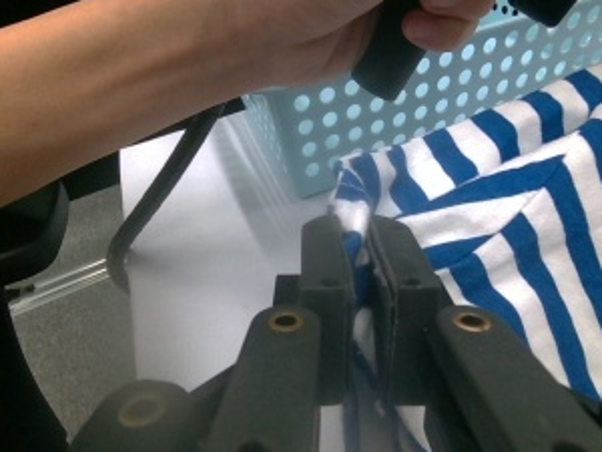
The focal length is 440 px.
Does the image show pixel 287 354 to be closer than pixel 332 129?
Yes

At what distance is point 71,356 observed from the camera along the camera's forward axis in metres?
1.089

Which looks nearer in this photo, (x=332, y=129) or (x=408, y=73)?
(x=408, y=73)

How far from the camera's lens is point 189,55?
16.5 centimetres

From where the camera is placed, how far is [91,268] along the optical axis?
51.27 inches

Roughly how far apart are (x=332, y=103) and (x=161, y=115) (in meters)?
0.100

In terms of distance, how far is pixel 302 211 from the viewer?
0.925 feet

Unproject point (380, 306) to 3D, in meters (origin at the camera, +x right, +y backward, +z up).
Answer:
(0.015, -0.083, -0.015)

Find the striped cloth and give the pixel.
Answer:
(568,215)

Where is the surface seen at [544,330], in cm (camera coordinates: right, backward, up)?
(9.5, -16.7, -4.1)

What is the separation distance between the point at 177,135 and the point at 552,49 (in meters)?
0.292

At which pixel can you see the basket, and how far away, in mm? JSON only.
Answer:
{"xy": [490, 75], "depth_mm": 268}

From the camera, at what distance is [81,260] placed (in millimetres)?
1336

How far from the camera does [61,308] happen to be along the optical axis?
121.3 centimetres

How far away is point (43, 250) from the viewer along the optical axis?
9.30 inches

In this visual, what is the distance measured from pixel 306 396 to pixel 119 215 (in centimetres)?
152.6

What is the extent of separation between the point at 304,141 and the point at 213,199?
8.7 centimetres

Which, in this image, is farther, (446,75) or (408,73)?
(446,75)

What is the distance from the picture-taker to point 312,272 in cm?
8.2
